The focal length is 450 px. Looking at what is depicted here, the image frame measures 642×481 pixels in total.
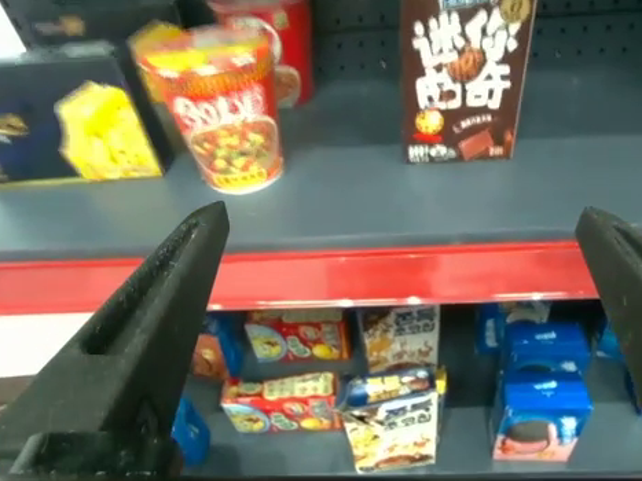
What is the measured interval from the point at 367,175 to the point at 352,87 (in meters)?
0.184

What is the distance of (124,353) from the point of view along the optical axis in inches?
3.23

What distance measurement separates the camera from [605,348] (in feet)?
2.110

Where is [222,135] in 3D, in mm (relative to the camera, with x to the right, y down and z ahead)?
(-69, -75, 332)

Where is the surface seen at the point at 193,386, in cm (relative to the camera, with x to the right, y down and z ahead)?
(-19.3, 22.4, 71.0)

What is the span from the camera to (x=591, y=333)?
660 millimetres

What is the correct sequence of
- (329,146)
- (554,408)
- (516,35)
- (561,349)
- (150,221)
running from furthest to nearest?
(561,349) > (554,408) > (329,146) > (150,221) > (516,35)

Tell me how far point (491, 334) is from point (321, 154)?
433 millimetres

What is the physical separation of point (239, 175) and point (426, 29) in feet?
0.570

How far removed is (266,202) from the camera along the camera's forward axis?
1.174ft

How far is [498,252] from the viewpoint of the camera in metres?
0.292

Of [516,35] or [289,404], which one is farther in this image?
[289,404]

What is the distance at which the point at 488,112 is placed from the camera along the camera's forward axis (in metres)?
0.336

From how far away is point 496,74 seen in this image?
31.7 centimetres

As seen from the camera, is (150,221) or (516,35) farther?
(150,221)

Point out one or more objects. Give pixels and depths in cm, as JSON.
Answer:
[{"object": "brown cookie box", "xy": [468, 74], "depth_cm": 31.8}, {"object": "noodle cup", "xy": [224, 103], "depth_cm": 31.5}]

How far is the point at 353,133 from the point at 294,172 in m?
0.078

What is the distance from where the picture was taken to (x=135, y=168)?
409 millimetres
